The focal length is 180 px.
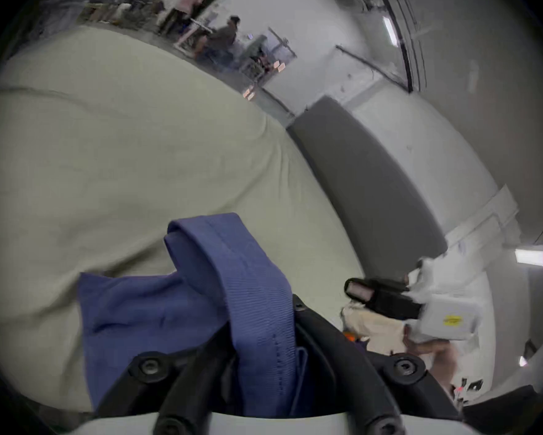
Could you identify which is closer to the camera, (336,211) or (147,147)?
(147,147)

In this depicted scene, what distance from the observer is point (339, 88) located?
6.24 metres

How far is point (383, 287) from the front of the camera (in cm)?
21.0

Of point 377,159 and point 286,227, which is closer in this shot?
point 286,227

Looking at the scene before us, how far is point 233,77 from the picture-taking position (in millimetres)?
4049

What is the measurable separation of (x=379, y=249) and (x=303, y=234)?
53.8cm

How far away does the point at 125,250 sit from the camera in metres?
0.19

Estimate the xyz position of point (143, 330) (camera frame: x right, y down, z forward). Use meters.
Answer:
(-0.148, 0.129, 0.139)

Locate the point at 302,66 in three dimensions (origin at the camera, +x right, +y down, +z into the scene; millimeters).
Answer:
(1232, -6194, 5375)

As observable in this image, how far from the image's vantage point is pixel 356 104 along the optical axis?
244.90 inches

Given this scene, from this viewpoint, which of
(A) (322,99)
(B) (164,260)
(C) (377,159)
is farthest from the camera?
(A) (322,99)

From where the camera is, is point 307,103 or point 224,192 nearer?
point 224,192

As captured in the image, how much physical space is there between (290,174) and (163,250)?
69.1 cm

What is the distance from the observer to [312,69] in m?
5.58

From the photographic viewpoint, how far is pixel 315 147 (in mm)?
1207

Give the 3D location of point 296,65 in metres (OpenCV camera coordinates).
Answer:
(0.982, -6.157, 5.334)

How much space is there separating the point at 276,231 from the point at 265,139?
60.8 centimetres

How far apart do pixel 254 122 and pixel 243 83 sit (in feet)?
16.89

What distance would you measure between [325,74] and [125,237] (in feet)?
29.07

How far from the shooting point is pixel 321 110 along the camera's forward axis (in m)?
1.22

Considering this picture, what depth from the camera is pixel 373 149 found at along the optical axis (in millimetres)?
910

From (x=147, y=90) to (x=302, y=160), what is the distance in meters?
1.00

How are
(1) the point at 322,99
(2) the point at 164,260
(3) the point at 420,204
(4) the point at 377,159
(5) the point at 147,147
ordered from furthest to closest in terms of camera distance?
(1) the point at 322,99, (4) the point at 377,159, (3) the point at 420,204, (5) the point at 147,147, (2) the point at 164,260
